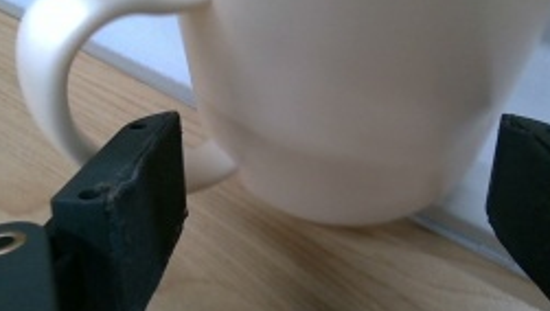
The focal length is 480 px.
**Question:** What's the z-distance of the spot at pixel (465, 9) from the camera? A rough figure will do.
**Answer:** 3 inches

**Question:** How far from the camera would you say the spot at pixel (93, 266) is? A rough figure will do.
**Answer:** 3 inches

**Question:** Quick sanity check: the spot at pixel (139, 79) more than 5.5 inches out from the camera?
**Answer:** yes

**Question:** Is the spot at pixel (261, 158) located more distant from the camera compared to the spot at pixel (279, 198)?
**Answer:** no

